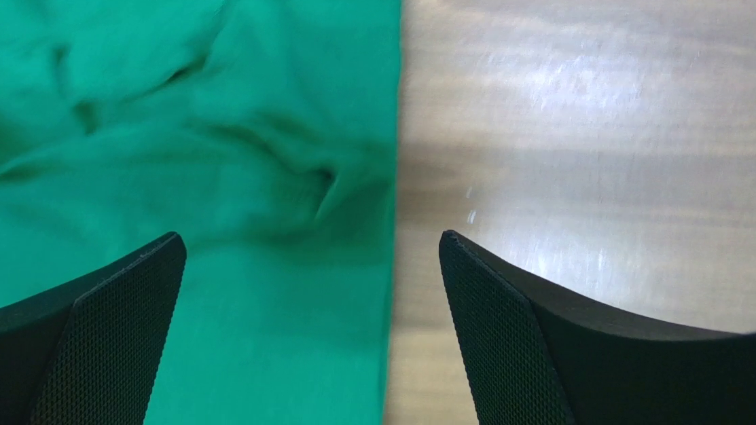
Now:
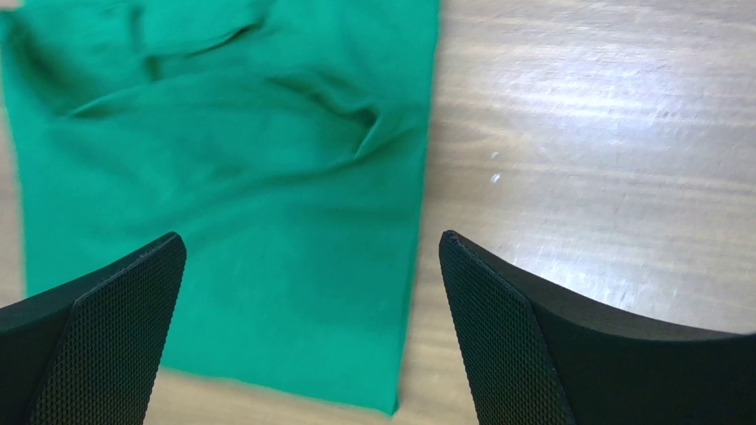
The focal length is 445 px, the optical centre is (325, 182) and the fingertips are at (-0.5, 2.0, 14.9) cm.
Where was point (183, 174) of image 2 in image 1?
[128, 231]
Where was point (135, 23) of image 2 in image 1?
[59, 65]
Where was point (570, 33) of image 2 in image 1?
[542, 60]
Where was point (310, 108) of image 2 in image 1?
[263, 158]
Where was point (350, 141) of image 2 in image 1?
[310, 193]
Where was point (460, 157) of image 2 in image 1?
[432, 198]
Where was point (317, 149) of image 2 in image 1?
[274, 203]
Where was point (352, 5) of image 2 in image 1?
[302, 40]
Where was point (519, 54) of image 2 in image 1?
[489, 85]
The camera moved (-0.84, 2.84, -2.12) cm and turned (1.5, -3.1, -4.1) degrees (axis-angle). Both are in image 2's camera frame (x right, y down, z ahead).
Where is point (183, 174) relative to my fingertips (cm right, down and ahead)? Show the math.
Same point in image 1: (128, 231)
Lens distortion: small
Corrected for the turn = (128, 231) rotated by (-1.5, 3.1, 4.1) degrees = (152, 228)
Disparity in y = 228 - 174 = 54 px
Pixels from centre = 228 - 182 = 46 px
Depth = (focal length * move down - pixels from centre * move ahead) / disparity = (445 * 2.84 - 46 * (-2.12)) / 54 = (1263.8 - (-97.52)) / 54 = 1361.32 / 54 = 25.2 cm
Right of the camera = (x - centre x) * depth / focal length = (183 - 325) * 25.2 / 445 = -8.0 cm
Down from the camera = (y - centre y) * depth / focal length = (174 - 182) * 25.2 / 445 = -0.5 cm
From the fingertips = (right, down, depth) - fingertips = (-8.0, -0.5, 25.2) - (-0.5, 2.0, 14.9) = (-7.5, -2.5, 10.3) cm
Between the fingers? no
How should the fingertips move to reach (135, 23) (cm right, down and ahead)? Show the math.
Same point in image 1: (59, 65)
Lens distortion: small
Corrected for the turn = (59, 65) rotated by (-1.5, 3.1, 4.1) degrees = (101, 63)
Disparity in y = 63 - 23 = 40 px
Pixels from centre = 63 - 182 = -119 px
Depth = (focal length * move down - pixels from centre * move ahead) / disparity = (445 * 2.84 - (-119) * (-2.12)) / 40 = (1263.8 - 252.28) / 40 = 1011.52 / 40 = 25.3 cm
Right of the camera: about -10.9 cm
Down from the camera: about -9.1 cm
From the fingertips = (right, down, depth) - fingertips = (-10.9, -9.1, 25.3) - (-0.5, 2.0, 14.9) = (-10.4, -11.1, 10.4) cm
Between the fingers? no
